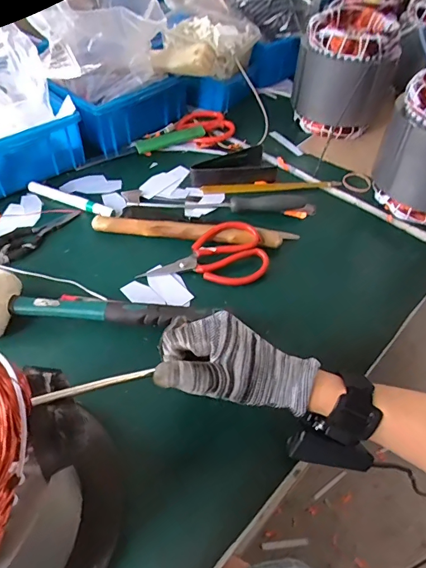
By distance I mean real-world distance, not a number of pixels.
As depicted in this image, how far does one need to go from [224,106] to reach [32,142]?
0.349 metres

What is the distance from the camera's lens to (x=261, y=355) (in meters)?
0.350

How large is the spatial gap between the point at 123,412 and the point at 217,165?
0.395 metres

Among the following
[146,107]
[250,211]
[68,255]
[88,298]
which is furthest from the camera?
[146,107]

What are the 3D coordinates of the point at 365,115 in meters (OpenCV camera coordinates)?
(0.260, -0.286, 0.720)

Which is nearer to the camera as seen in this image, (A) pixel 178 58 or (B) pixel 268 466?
(B) pixel 268 466

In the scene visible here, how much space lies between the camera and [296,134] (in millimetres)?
750

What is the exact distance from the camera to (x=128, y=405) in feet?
1.344

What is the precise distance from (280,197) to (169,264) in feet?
0.643

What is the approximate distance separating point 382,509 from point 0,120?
111.1 centimetres

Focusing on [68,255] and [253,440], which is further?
[68,255]

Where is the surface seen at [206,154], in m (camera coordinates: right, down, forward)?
(-0.011, -0.211, 0.690)

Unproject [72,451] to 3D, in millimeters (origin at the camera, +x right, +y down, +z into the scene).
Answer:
(-81, 97, 243)

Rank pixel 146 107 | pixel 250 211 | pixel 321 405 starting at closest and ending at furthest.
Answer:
pixel 321 405 → pixel 250 211 → pixel 146 107

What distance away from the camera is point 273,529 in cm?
98.4

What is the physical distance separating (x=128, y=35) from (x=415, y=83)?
0.389m

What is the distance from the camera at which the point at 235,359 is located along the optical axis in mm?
339

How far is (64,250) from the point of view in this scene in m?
0.546

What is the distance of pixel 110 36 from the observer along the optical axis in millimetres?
589

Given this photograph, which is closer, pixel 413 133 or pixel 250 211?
pixel 413 133

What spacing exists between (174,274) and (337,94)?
0.413 meters

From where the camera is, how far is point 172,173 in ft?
2.147

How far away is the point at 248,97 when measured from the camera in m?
0.720
